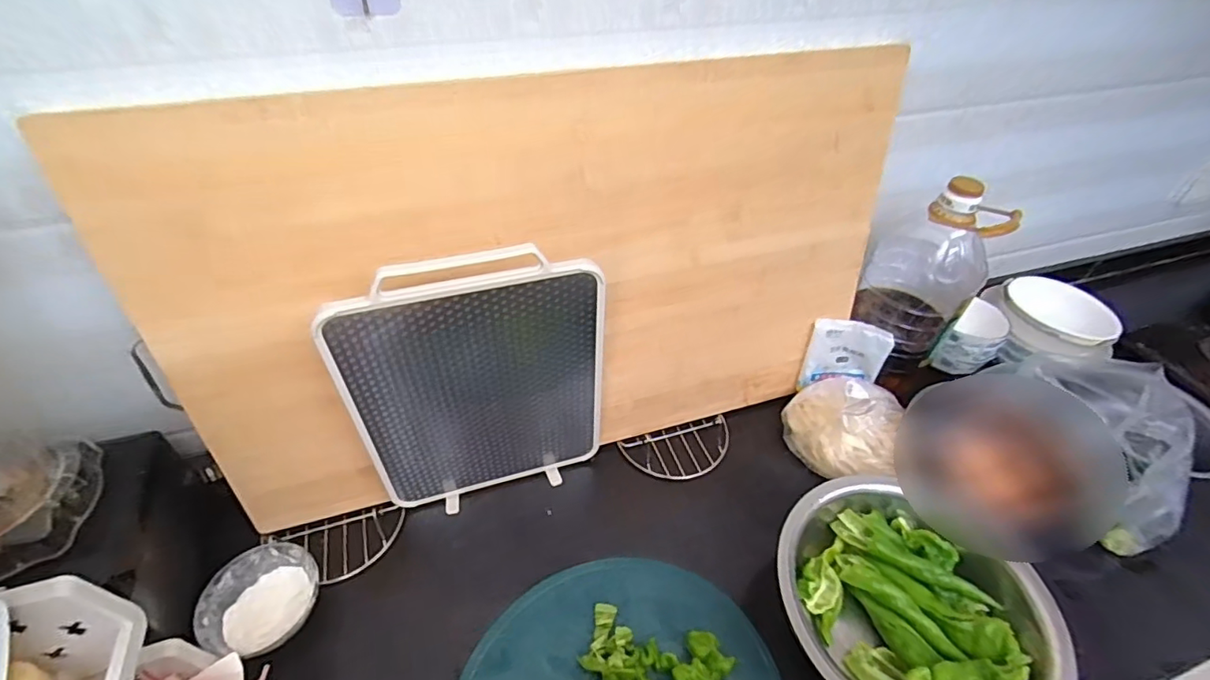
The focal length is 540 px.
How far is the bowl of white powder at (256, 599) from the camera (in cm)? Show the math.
Edge pixels: (198, 599), (316, 599)
True size ≈ 13.7 cm
Size in pixels = 316 − 198 = 118 px
Distance = focal length × true size ÷ size in pixels = 540 × 13.7 ÷ 118 = 62.7 cm
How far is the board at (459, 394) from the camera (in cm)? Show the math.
Edge pixels: (313, 337), (603, 337)
True size ≈ 34.5 cm
Size in pixels = 603 − 313 = 290 px
Distance = focal length × true size ÷ size in pixels = 540 × 34.5 ÷ 290 = 64.2 cm
